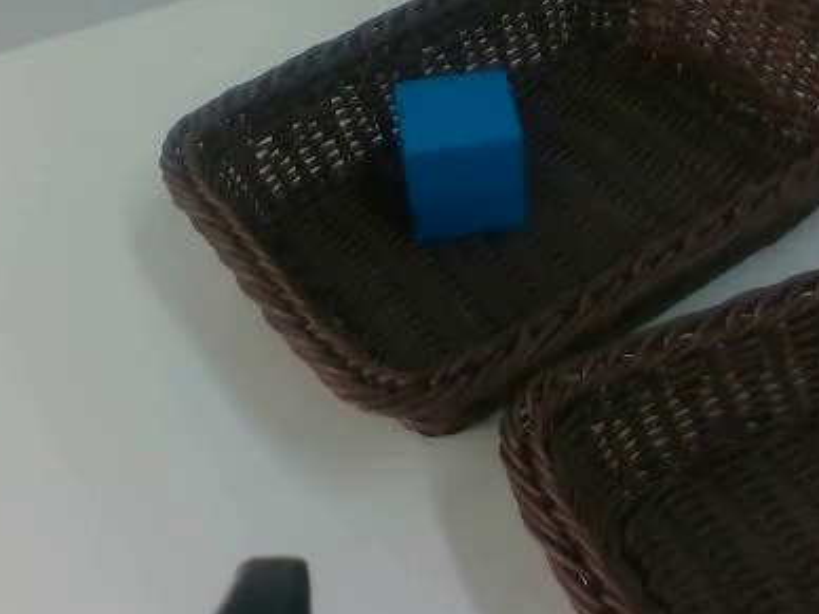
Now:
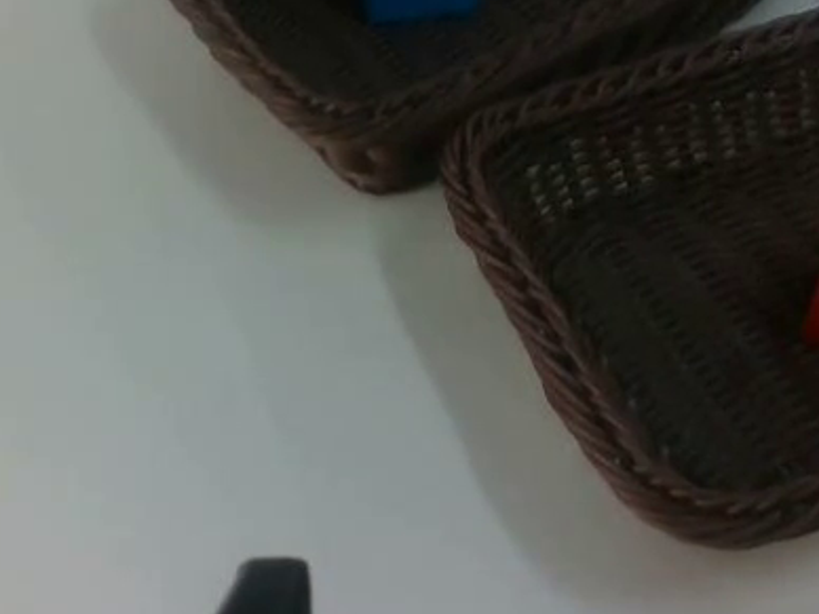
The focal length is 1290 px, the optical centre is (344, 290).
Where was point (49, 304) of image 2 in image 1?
[97, 572]
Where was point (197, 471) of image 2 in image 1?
out of view
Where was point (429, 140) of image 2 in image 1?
[488, 395]
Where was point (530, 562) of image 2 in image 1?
out of view
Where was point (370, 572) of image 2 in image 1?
out of view
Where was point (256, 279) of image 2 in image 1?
[311, 538]
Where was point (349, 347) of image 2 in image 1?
out of view
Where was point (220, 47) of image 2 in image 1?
[266, 304]
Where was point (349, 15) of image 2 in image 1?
[395, 231]
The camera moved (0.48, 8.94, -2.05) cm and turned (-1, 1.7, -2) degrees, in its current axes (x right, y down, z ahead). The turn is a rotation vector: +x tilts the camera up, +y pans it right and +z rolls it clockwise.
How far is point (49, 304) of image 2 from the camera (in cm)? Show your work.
Same point in image 1: (97, 572)
Lens distortion: small
Without the rotation = (97, 572) rotated by (1, -1.7, 2) degrees = (49, 541)
Parallax in y = 541 − 304 = 237 px
Pixels from centre = 541 − 290 = 251 px
Depth = (focal length × move down − pixels from centre × move ahead) ÷ parallax = (1290 × 8.94 − 251 × (-2.05)) ÷ 237 = (11532.6 − (-514.55)) ÷ 237 = 12047.15 ÷ 237 = 50.8 cm
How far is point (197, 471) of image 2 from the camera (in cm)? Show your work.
Same point in image 1: out of view, so can't triangulate
Estimated depth ≈ 45.9 cm
